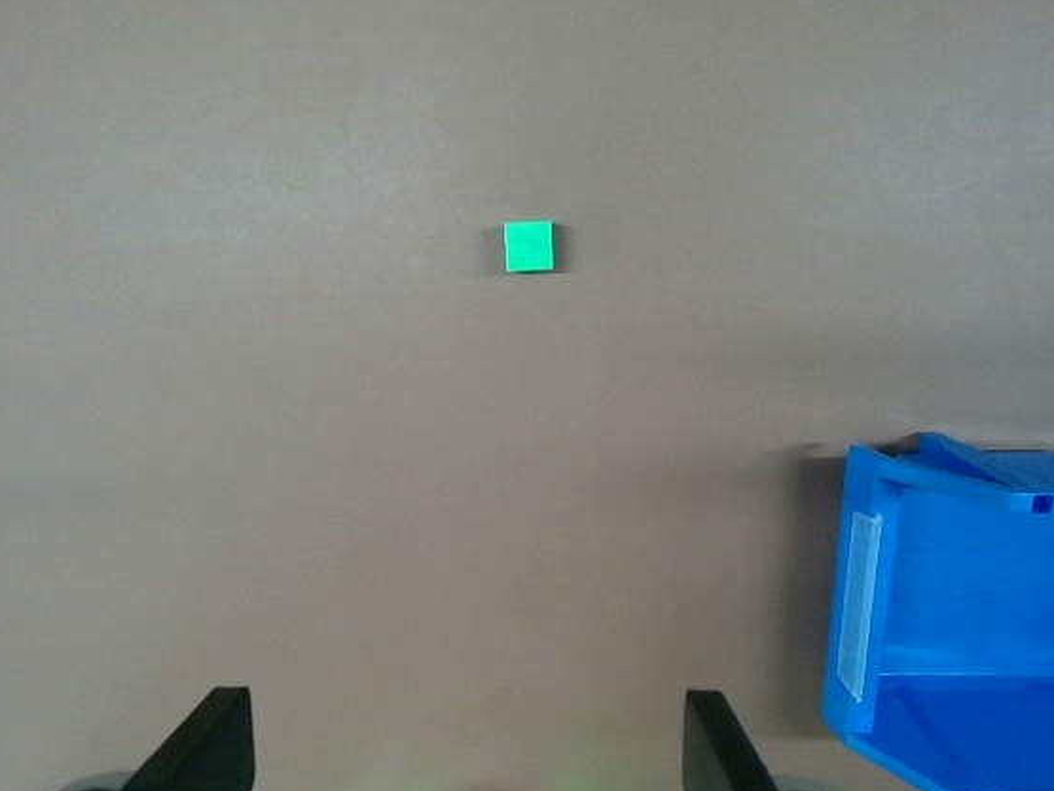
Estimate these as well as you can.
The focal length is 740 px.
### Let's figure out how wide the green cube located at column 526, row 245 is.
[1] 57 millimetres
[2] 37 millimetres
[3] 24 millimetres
2

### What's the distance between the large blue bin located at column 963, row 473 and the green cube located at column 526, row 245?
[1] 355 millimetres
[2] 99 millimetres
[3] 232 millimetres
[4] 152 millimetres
1

